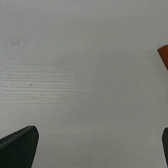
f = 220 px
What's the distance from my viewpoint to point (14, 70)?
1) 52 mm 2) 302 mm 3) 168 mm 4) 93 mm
2
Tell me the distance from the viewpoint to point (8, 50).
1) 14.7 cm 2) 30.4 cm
2
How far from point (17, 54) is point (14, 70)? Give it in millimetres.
23 mm
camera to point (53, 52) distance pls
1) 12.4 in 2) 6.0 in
1
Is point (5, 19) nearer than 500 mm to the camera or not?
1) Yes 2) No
1
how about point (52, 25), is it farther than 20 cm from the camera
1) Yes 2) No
1
